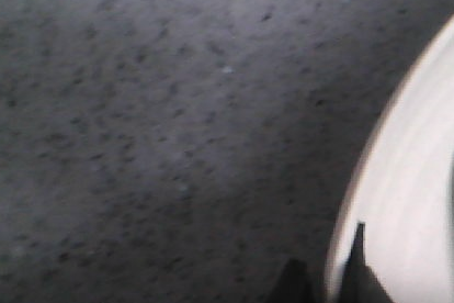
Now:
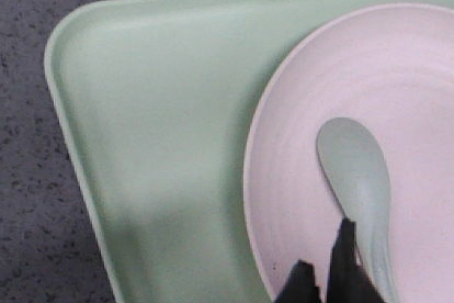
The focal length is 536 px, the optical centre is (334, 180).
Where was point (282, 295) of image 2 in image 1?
on the gripper
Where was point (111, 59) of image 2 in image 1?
out of view
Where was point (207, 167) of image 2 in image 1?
out of view
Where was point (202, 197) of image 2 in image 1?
out of view
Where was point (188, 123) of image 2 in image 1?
out of view
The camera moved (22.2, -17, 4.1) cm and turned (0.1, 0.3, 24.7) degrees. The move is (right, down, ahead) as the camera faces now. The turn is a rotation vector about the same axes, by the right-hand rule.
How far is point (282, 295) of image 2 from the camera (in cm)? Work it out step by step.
Match in image 1: it moves with the camera, so can't triangulate
Depth ≈ 10.6 cm
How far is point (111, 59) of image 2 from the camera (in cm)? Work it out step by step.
Match in image 1: out of view, so can't triangulate
Depth ≈ 26.3 cm
